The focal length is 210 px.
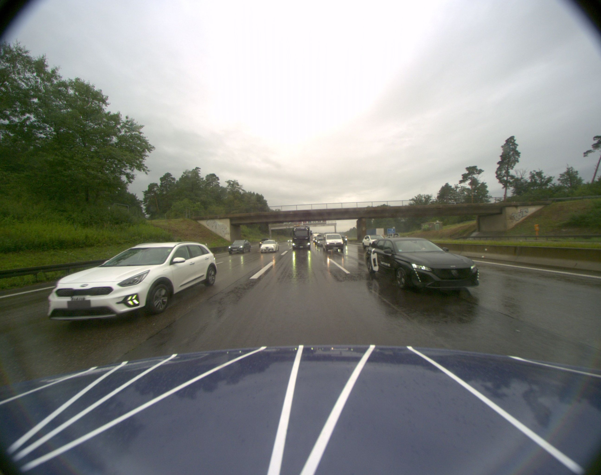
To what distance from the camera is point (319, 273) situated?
31.9 ft

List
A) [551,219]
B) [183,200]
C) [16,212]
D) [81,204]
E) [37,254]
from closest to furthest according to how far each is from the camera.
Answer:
[37,254], [16,212], [81,204], [551,219], [183,200]

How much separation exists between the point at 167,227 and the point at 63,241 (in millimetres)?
17087

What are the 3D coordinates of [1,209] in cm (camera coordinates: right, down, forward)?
(-1800, -184, 1266)

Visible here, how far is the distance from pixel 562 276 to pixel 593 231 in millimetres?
33544

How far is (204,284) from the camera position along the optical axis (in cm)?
665

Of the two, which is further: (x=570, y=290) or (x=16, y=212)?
(x=16, y=212)

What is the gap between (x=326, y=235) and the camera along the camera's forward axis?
23.8 metres

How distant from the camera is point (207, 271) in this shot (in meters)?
6.93

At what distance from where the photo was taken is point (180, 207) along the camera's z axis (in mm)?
53773

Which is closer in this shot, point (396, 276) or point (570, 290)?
point (396, 276)

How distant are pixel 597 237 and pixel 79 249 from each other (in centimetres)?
4836

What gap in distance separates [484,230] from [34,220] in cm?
5922

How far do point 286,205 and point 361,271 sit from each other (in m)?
29.0

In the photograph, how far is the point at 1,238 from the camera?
34.4ft

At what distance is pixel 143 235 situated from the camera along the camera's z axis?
19233mm

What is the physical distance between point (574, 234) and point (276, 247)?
39704 millimetres

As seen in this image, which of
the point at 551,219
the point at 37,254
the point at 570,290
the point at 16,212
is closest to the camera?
the point at 570,290

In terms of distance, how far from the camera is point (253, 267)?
1225cm

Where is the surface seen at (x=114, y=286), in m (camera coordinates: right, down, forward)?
(-3.63, 0.91, 4.10)

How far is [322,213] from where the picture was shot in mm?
37607

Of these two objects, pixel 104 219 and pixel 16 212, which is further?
pixel 104 219

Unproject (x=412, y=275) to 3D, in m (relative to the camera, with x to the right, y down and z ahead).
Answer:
(2.92, 0.94, 5.56)
